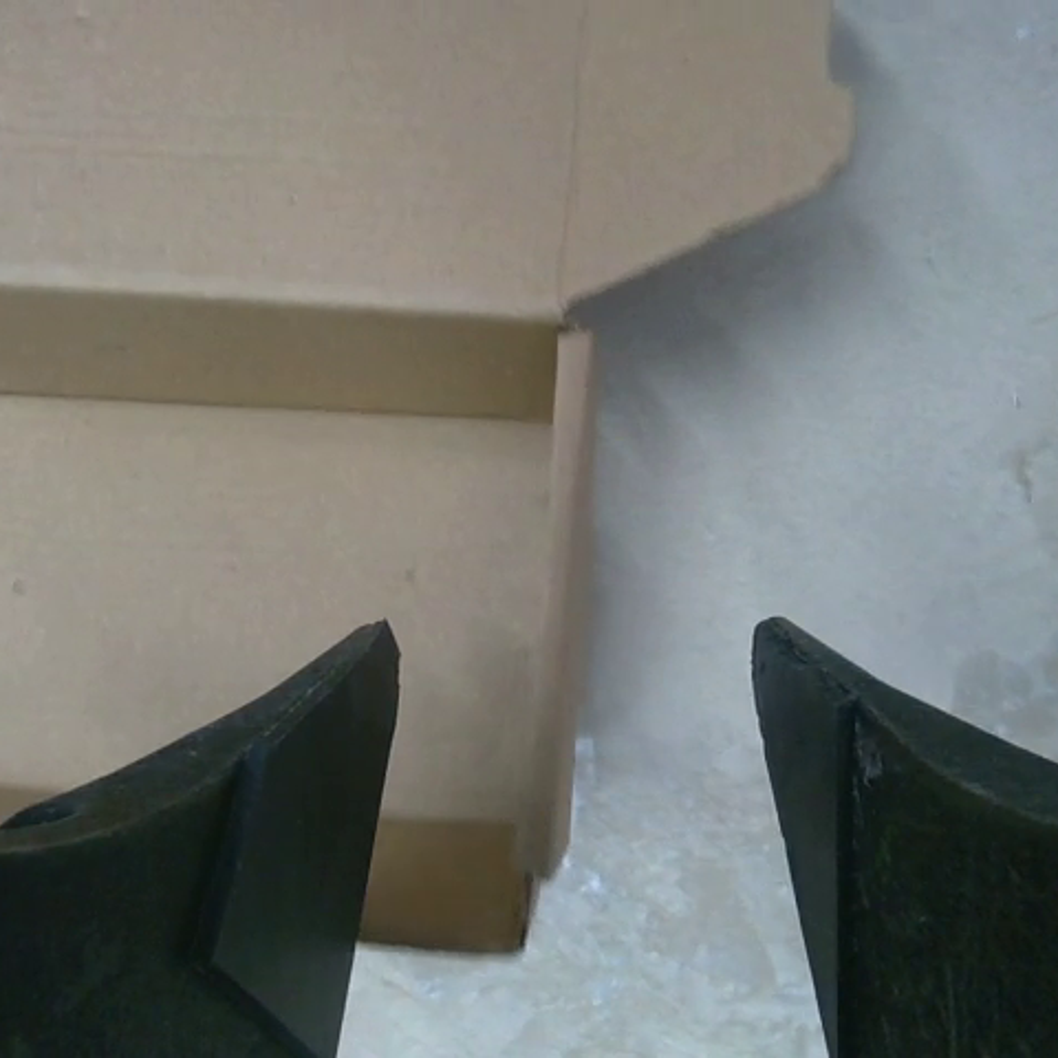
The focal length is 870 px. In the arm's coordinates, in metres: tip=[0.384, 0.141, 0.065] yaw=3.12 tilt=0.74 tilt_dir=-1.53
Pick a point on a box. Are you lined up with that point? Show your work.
Box: at (373, 386)
Spot straight below the gripper: (581, 574)
Gap right in the picture ≈ -0.042 m
Gap up in the picture ≈ 0.042 m
Picture right, in the arm's axes = (cos(yaw), sin(yaw)) = (cos(3.12), sin(3.12)) = (-1.000, 0.022)
Picture up, in the arm's axes = (-sin(yaw), cos(yaw)) = (-0.022, -1.000)
Move = gap right × picture right + gap up × picture up = -0.042 × (-1.000, 0.022) + 0.042 × (-0.022, -1.000) = (0.041, -0.043) m
New position = tip + move = (0.384, 0.141) + (0.041, -0.043) = (0.425, 0.098) m
Length of the move = √(0.041² + (-0.043)²) = 0.059 m
Lined up (within 0.02 m)? 0.059 ≥ 0.02, so no
